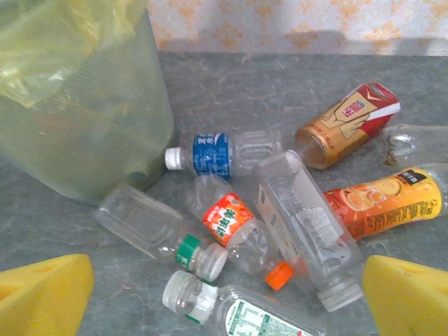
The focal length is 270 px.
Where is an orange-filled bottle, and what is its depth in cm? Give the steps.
Position in the image: (385, 203)
Opposite edges: (379, 180), (392, 227)
Size in pixels = sqrt((392 - 379)**2 + (227 - 180)**2) = 49 px
True size ~ 5.4 cm
Distance = focal length * true size / size in pixels = 270 * 5.4 / 49 = 29.8 cm
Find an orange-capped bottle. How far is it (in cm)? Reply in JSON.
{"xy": [250, 242], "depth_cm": 29.5}
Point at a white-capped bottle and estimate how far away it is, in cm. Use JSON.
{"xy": [231, 311], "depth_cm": 25.6}
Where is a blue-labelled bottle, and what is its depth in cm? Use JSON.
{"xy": [214, 154], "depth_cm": 35.4}
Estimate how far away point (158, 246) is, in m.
0.31
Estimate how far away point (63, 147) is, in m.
0.27
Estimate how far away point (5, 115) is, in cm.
21.8
